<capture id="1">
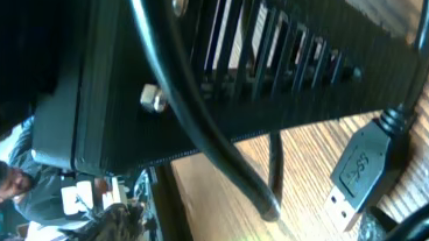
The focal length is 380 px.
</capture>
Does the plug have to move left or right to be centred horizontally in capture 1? left
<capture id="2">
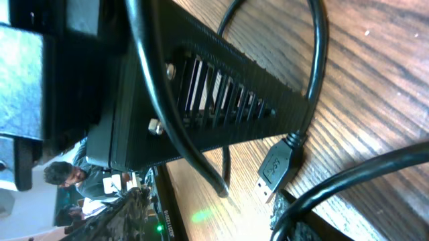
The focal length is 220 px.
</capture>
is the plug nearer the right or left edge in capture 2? right
